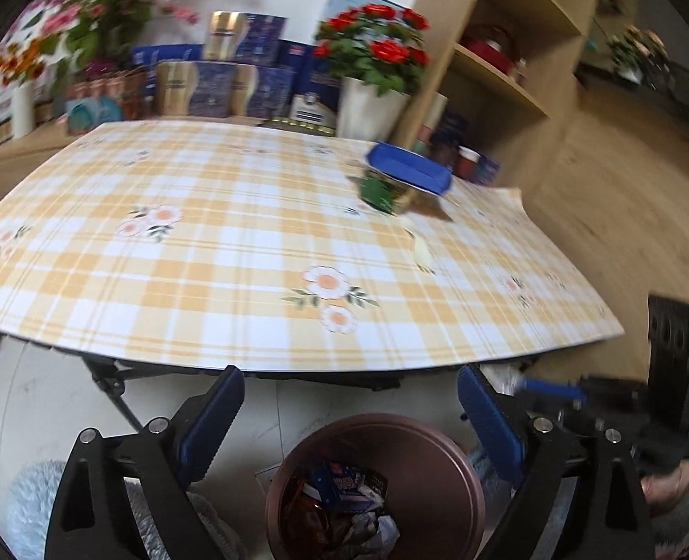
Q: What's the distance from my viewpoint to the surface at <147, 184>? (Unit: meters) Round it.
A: It's about 0.26 meters away.
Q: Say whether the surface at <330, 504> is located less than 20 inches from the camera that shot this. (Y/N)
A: Y.
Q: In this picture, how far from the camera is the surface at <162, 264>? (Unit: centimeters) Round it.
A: I'd estimate 19 centimeters.
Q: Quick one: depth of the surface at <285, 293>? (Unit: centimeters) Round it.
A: I'd say 21 centimeters.
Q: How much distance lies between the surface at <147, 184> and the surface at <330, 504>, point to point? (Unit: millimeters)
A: About 496 millimeters apart.
